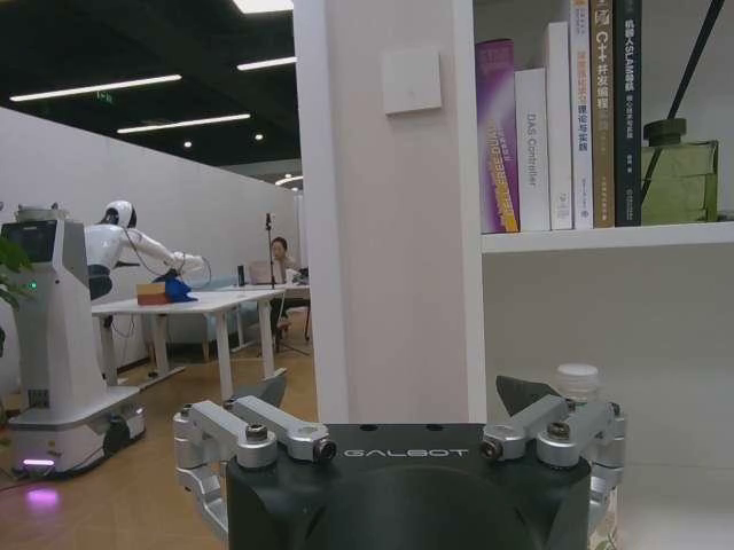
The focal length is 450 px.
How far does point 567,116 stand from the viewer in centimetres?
46.0

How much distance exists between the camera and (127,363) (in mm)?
4091

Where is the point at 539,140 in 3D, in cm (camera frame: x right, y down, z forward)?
(18.2, -14.8, 47.3)

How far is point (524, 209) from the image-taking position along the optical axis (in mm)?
483

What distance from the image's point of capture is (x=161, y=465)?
2.27 metres

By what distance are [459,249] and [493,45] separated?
0.29 m

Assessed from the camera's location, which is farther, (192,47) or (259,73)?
(259,73)

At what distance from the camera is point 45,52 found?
227.93 inches

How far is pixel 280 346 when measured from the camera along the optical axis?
480.5cm

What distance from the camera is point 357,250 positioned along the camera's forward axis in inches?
28.40

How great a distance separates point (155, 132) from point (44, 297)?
17.603 feet

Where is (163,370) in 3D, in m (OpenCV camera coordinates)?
(-1.692, 0.752, 3.763)

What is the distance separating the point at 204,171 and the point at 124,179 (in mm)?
1188

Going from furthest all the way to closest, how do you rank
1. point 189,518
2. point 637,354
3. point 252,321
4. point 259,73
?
point 259,73
point 252,321
point 189,518
point 637,354

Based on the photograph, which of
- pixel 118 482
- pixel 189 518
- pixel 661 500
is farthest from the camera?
pixel 118 482

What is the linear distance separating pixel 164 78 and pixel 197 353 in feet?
12.57

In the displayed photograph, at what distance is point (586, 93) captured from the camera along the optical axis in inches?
17.89

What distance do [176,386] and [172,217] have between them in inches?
78.46

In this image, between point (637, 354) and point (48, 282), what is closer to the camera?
point (637, 354)

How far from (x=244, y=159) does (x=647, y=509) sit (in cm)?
678.1

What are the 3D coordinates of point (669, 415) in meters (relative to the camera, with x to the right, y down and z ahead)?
(0.432, 0.193, 0.639)

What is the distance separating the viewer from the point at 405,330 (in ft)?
2.35

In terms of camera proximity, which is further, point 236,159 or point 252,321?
point 236,159
